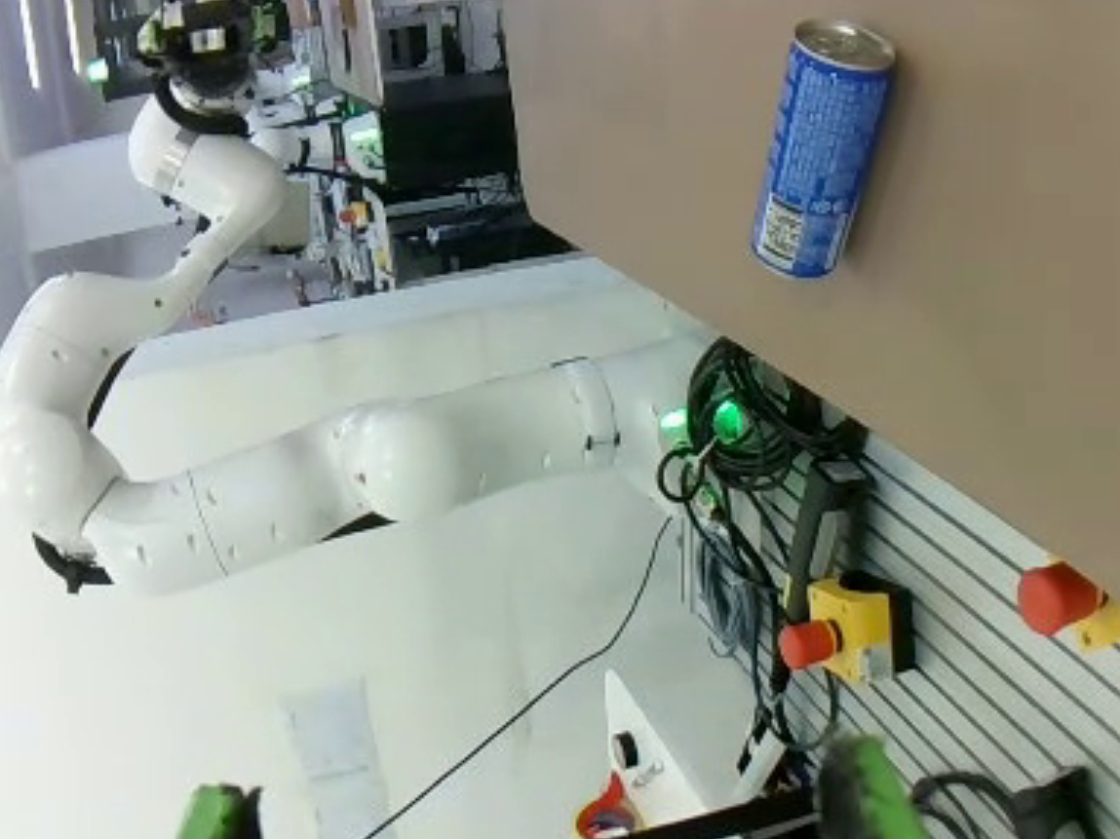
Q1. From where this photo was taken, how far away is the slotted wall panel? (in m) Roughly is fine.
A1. Around 0.73 m

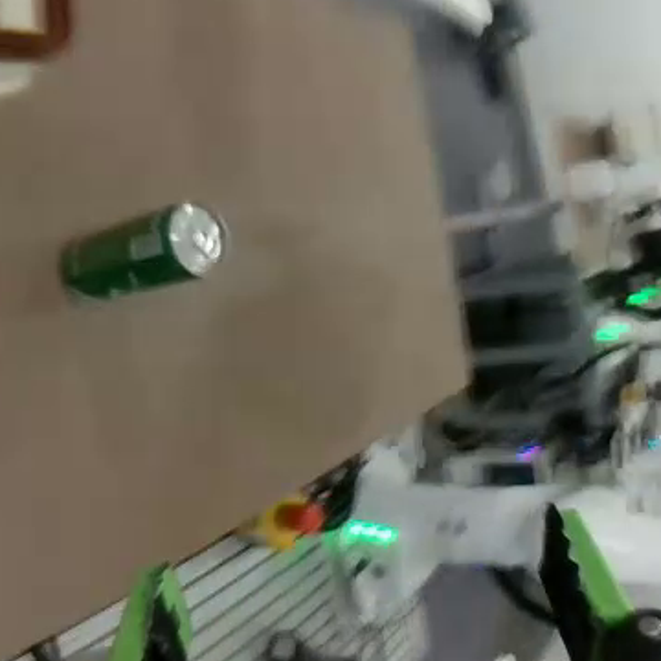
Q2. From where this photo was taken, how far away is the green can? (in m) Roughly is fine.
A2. Around 0.41 m

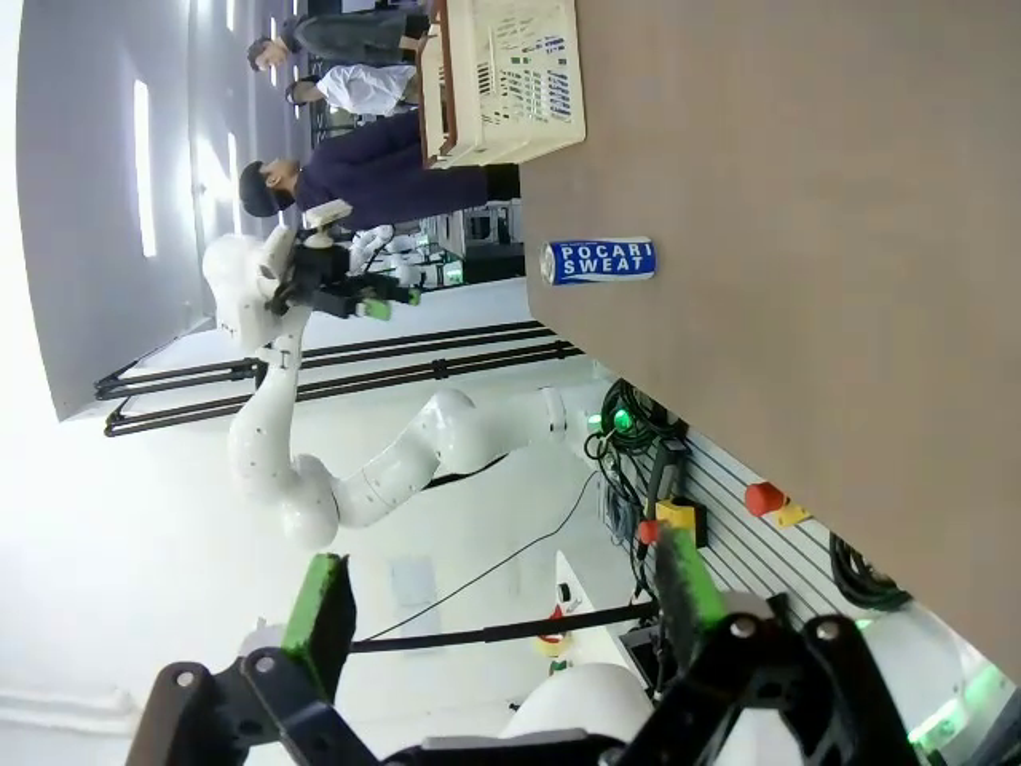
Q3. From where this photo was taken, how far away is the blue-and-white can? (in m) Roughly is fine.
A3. Around 0.65 m

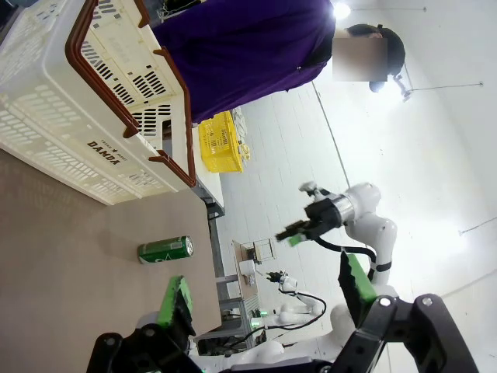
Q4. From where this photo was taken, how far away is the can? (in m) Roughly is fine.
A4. Around 0.63 m

